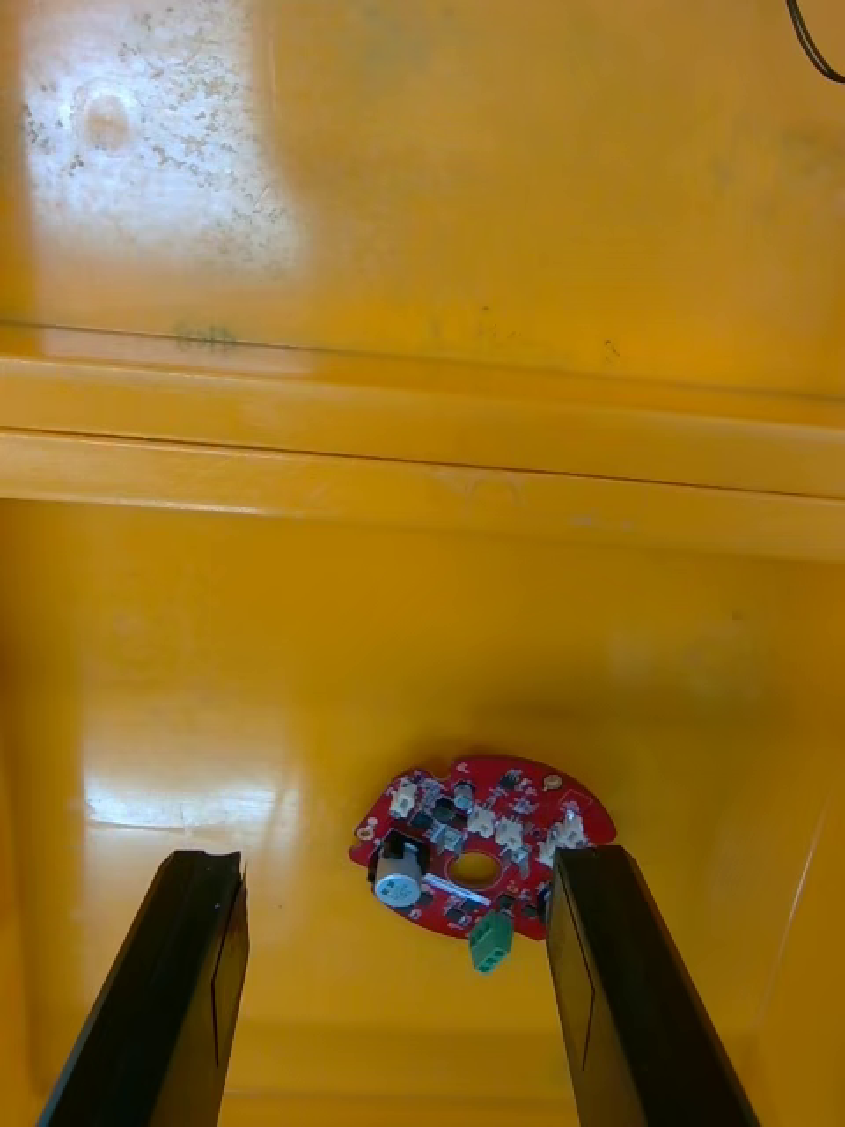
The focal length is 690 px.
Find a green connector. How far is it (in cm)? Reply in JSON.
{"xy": [493, 937], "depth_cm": 25.2}
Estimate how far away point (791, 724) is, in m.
0.246
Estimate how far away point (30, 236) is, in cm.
19.4
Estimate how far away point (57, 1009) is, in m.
0.281
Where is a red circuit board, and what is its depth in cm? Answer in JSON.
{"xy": [520, 816], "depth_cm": 23.8}
